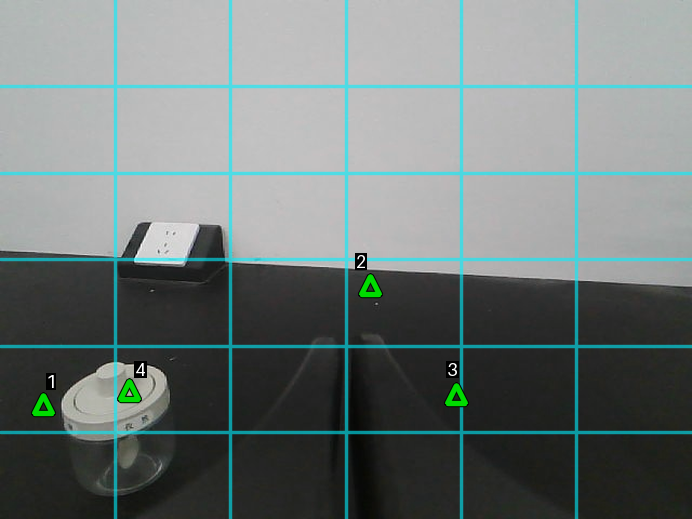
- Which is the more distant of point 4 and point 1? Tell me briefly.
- Point 1, I'd say.
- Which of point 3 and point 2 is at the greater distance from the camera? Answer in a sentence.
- Point 2 is further away.
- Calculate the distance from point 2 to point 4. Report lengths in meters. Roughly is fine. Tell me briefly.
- roughly 0.45 metres
